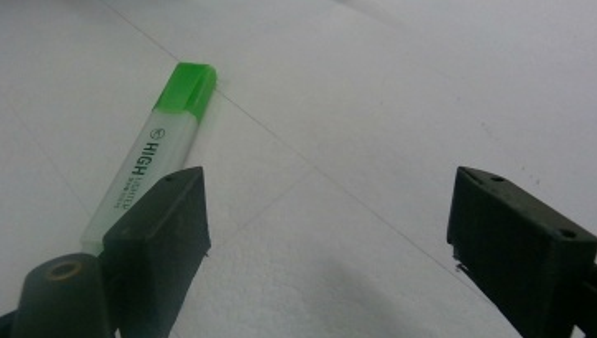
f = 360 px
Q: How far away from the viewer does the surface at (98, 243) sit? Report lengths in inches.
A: 5.2
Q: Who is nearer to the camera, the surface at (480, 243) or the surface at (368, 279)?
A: surface at (480, 243)
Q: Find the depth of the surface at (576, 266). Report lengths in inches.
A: 2.6
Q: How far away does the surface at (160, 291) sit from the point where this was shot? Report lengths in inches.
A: 2.7
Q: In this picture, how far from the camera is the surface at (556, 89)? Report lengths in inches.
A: 8.6
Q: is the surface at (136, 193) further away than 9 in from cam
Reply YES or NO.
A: NO.
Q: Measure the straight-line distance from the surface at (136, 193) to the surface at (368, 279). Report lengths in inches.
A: 4.0
